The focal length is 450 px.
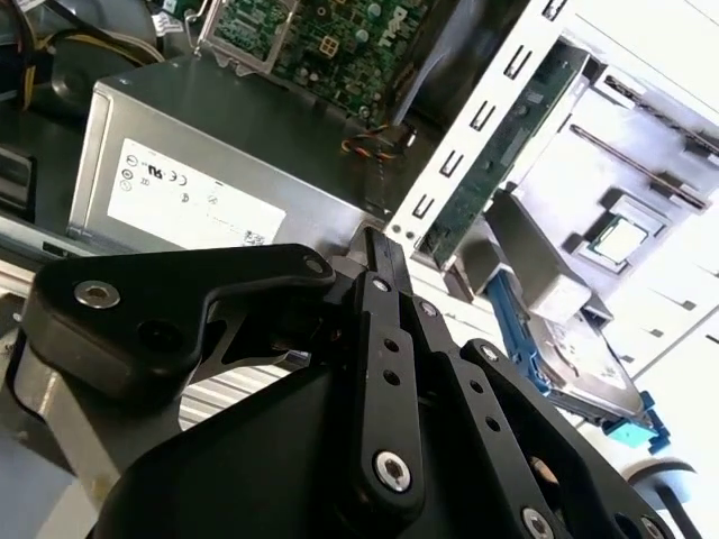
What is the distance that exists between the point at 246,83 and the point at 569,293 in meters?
0.236

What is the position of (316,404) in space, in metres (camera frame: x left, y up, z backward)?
(0.007, -0.024, -0.077)

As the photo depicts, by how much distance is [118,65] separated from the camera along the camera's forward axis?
0.320 m

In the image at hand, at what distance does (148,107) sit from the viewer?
0.190m

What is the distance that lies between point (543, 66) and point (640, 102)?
9.4cm

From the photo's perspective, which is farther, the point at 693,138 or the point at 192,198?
the point at 693,138

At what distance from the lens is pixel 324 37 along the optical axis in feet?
0.990

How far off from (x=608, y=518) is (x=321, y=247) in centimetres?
16.9

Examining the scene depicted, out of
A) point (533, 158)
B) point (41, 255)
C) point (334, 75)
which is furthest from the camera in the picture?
point (334, 75)

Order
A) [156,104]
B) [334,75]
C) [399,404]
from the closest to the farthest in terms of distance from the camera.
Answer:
[399,404]
[156,104]
[334,75]

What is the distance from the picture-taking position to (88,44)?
1.021 ft

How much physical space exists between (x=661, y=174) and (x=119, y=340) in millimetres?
411

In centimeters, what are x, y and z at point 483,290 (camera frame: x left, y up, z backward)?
(-10.6, -1.8, -37.8)

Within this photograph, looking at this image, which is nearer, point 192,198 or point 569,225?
point 192,198

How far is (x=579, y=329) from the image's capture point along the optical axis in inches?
14.04

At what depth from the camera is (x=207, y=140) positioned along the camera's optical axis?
0.647 ft

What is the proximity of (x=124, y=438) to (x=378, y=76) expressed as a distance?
0.301 metres

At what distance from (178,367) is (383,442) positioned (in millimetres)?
33

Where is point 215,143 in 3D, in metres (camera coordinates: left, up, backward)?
(0.064, 0.056, -0.198)

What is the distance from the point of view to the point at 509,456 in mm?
75

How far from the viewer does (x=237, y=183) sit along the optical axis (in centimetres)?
20.7

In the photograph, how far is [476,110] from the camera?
0.571 ft

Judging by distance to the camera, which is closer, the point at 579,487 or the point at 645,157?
the point at 579,487
